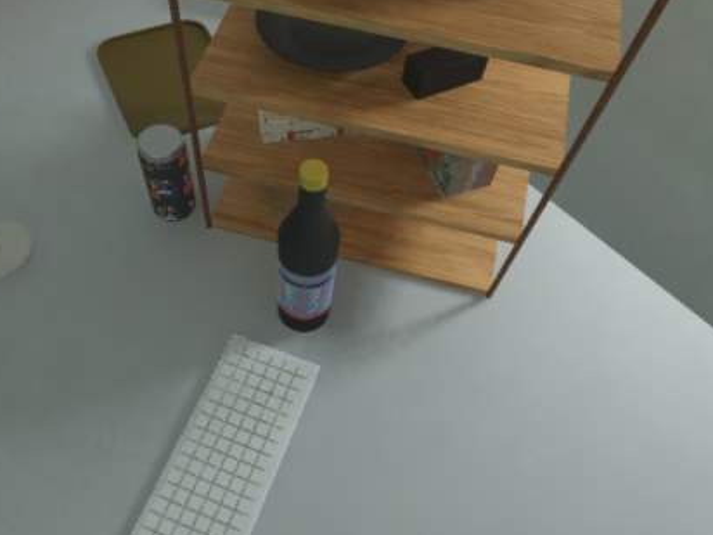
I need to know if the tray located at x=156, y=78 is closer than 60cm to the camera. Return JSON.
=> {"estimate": false}
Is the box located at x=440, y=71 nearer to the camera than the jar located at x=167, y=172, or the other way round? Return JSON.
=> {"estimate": "box"}
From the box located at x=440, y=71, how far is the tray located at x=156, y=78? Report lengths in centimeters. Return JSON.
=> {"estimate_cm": 61.5}
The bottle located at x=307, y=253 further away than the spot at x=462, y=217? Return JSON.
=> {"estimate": false}
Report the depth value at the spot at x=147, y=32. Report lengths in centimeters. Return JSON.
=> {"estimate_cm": 118.1}
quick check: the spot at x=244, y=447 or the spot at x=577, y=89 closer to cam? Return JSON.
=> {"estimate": "spot at x=244, y=447"}
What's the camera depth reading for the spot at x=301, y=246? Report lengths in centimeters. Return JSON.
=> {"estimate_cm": 71.4}
